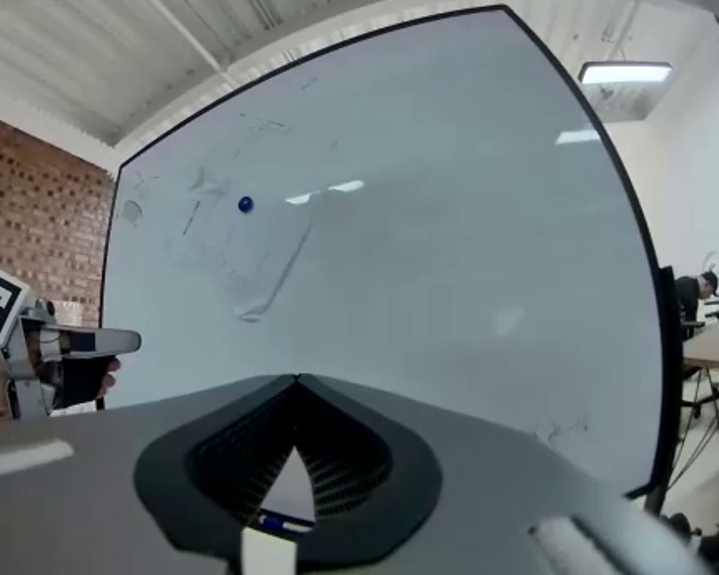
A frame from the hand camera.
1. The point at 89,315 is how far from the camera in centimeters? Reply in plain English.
Looks like 113.1 centimetres.
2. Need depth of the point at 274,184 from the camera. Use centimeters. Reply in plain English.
About 37.7 centimetres from the camera.
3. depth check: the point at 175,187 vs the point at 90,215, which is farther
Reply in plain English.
The point at 90,215 is farther.
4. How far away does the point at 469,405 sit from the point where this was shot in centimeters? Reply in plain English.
Looks like 27.9 centimetres.
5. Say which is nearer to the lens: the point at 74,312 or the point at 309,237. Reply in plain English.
Going with the point at 309,237.
